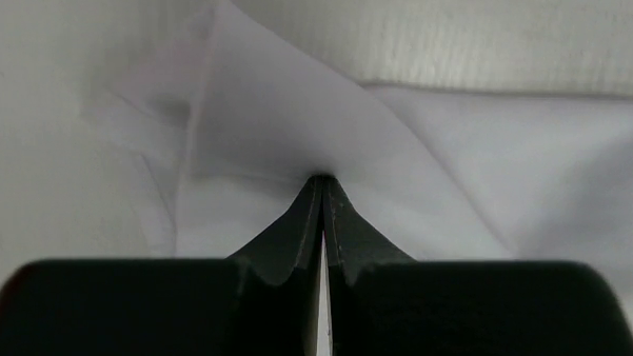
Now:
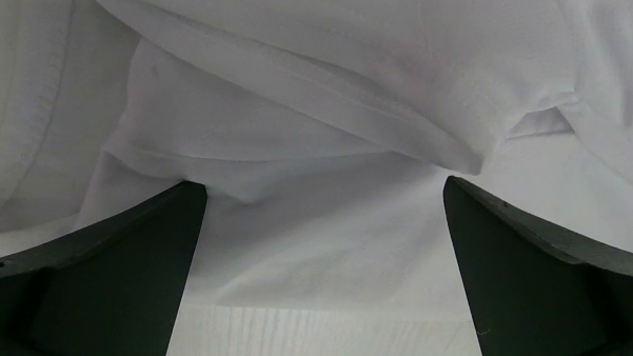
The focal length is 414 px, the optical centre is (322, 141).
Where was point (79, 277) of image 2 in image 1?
on the gripper
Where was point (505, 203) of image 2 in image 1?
on the gripper
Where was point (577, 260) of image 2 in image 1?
on the gripper
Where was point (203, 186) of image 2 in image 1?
moved
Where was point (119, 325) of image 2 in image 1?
on the gripper
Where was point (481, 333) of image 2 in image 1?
on the gripper
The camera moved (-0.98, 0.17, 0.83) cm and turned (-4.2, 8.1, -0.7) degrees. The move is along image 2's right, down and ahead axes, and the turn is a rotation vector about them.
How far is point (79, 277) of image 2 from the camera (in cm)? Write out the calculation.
Match in image 1: it moves with the camera, so can't triangulate
Depth ≈ 7.6 cm
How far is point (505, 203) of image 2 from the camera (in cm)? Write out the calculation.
Match in image 1: it moves with the camera, so can't triangulate
Depth ≈ 11.3 cm
